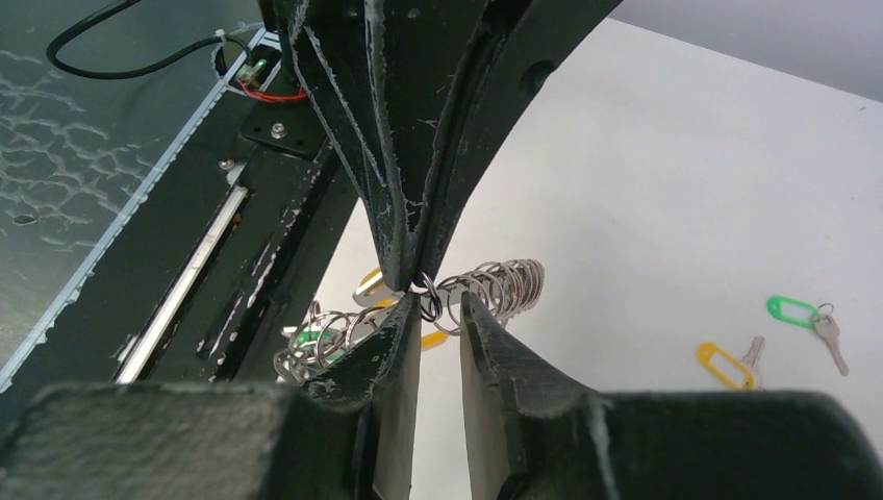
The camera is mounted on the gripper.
Taking x to grow rightward, would the offset dx = x_object - x_centre for the green tag at (777, 301) be positive or negative?
(1) negative
(2) positive
=> (2)
In photo terms, if a rope tied to the orange-tagged key at (728, 369) is pulled leftwards, does the orange-tagged key at (728, 369) move away from the centre or toward the centre?
(1) toward the centre
(2) away from the centre
=> (1)
